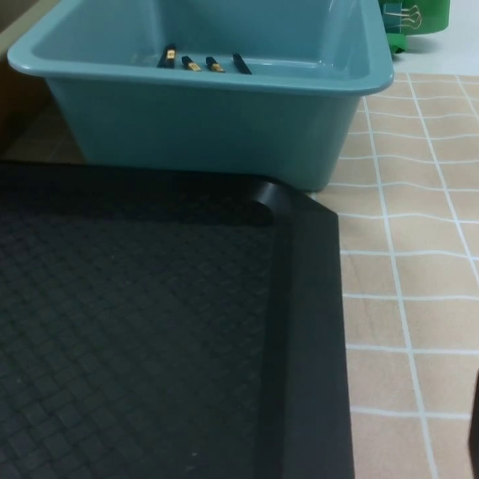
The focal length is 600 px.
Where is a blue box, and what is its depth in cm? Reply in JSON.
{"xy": [260, 124], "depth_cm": 38.7}
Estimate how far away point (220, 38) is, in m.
0.613
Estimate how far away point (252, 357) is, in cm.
30.4
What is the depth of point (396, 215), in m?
0.422
